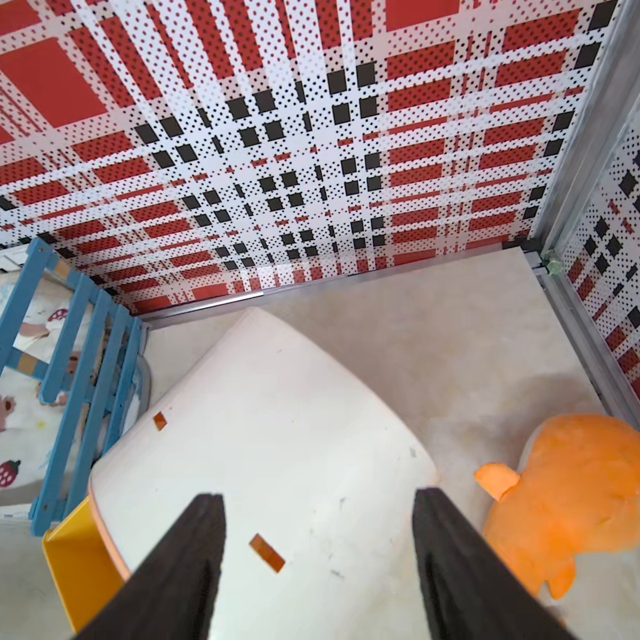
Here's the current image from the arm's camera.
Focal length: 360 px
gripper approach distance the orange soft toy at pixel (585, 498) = 15.0 centimetres
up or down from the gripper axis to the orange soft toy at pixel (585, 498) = Down
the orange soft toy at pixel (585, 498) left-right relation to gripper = Right
